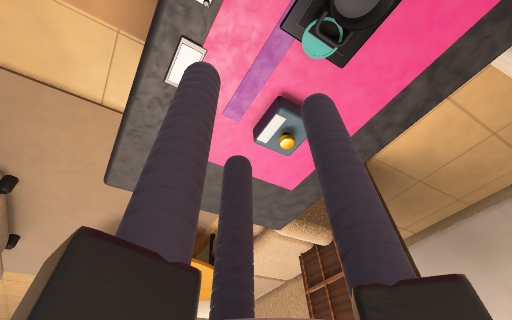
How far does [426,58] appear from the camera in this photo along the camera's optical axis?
591 millimetres

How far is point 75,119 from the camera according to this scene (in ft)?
5.02

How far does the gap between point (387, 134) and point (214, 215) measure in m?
1.85

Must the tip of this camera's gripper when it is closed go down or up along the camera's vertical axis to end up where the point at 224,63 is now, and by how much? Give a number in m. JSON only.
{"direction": "up", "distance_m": 0.188}

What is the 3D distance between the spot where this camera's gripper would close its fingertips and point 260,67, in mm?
476

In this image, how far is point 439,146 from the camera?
1920 mm

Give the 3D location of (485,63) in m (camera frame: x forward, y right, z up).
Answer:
(0.616, 0.544, 0.229)

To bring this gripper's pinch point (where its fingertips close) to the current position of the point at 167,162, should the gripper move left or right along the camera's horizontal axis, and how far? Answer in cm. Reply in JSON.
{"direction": "left", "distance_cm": 2.0}

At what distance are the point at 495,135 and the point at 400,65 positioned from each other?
1888mm

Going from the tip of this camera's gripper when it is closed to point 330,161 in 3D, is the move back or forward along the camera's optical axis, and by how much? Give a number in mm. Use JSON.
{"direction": "back", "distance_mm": 48}

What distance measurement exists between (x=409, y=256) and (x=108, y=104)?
1.88m

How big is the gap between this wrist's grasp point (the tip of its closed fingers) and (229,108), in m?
0.53

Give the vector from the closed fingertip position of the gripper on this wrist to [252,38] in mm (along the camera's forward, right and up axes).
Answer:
(397, -6, 227)

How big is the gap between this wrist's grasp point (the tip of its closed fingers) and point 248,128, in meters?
0.57

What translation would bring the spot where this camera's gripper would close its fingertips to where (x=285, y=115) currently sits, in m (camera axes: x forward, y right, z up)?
(0.476, 0.071, 0.082)

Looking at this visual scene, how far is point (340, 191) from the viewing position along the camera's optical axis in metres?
0.08

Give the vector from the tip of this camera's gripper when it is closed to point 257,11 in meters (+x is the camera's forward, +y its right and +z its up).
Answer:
(0.361, 0.005, 0.262)

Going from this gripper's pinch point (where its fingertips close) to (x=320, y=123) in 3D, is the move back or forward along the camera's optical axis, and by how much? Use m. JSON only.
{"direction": "back", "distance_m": 0.032}

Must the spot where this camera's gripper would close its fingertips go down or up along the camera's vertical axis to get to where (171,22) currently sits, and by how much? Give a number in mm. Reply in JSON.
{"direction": "up", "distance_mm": 247}

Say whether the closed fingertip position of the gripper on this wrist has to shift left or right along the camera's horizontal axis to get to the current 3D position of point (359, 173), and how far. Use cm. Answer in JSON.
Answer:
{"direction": "right", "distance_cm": 3.5}
